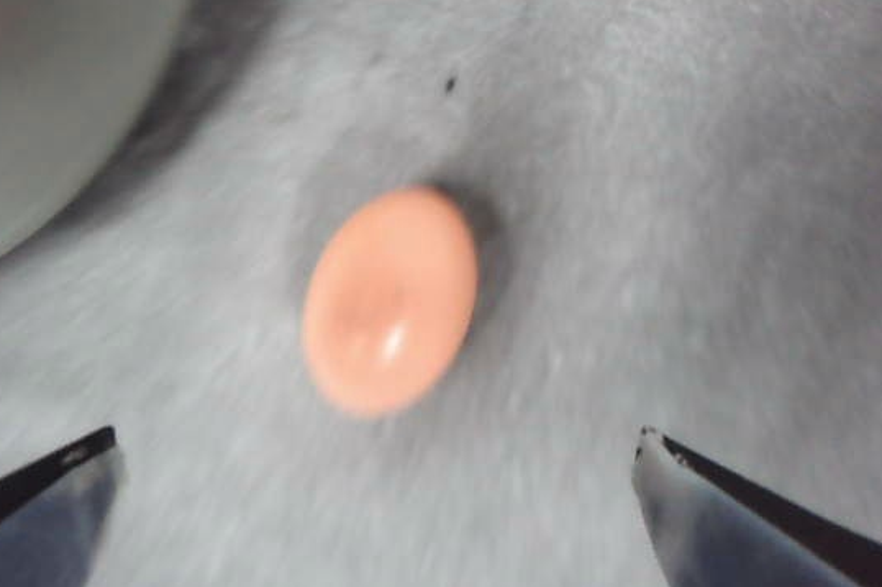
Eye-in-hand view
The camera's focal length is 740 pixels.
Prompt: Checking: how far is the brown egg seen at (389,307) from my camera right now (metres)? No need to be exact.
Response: Seen from the camera, the brown egg seen at (389,307) lies at a depth of 0.18 m.

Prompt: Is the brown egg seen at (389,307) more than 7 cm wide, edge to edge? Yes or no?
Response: No

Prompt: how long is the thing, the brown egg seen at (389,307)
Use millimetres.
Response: The real-world length of the brown egg seen at (389,307) comes to approximately 61 mm.

